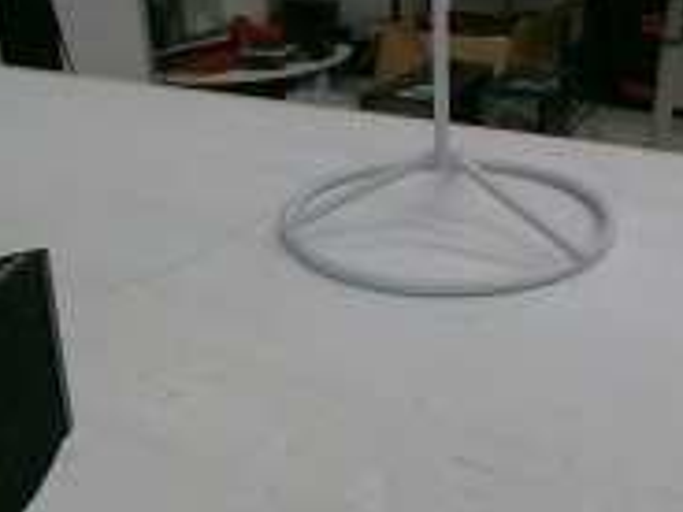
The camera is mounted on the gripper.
Tell me the distance from the camera to the spot at pixel [380, 109]. Spell it out.
one thousand seven hundred forty-one millimetres

Can you measure the spot at pixel [298, 283] to the spot at pixel [50, 506]? Spell it out.
one hundred twenty-five millimetres

depth from camera for the spot at pixel [287, 161]
Spell it out.
four hundred twenty millimetres

Report the depth value at the spot at pixel [50, 506]. Spell it out.
one hundred ninety-four millimetres

What depth would a depth sensor at the camera report for the spot at pixel [462, 276]? Spell it out.
two hundred ninety-four millimetres

closer one? the spot at pixel [220, 76] / the spot at pixel [298, 283]
the spot at pixel [298, 283]

How far off is the spot at pixel [610, 27] from whoever took this picture? Spell it out.
two thousand seven hundred sixty-nine millimetres

Straight-line distance, the spot at pixel [287, 161] to the spot at pixel [380, 109]? Spell it out.
one thousand three hundred fifty-two millimetres

